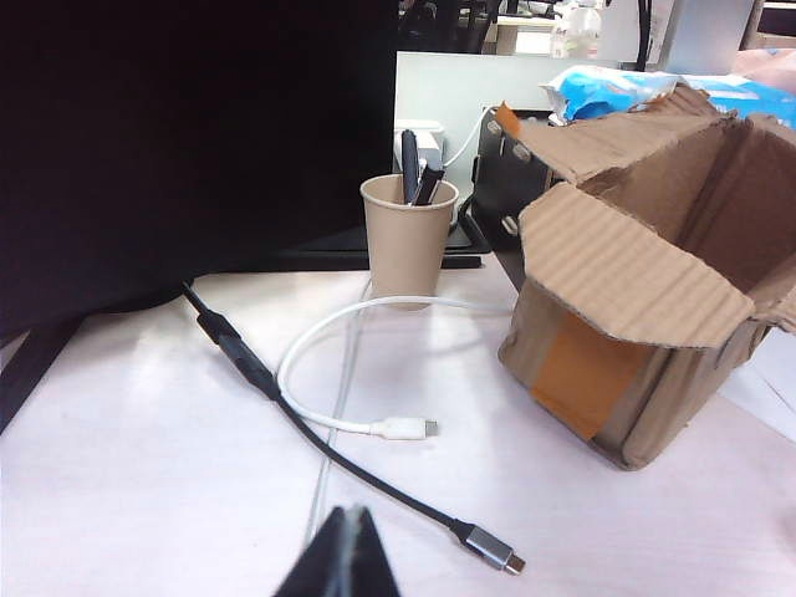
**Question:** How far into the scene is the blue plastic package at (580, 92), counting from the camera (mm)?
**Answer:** 476mm.

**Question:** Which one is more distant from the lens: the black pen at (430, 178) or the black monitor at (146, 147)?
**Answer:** The black pen.

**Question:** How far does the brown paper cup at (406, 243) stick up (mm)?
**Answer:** 93mm.

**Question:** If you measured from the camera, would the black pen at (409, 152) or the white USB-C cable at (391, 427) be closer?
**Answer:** The white USB-C cable.

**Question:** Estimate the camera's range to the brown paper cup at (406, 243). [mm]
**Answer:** 417mm.

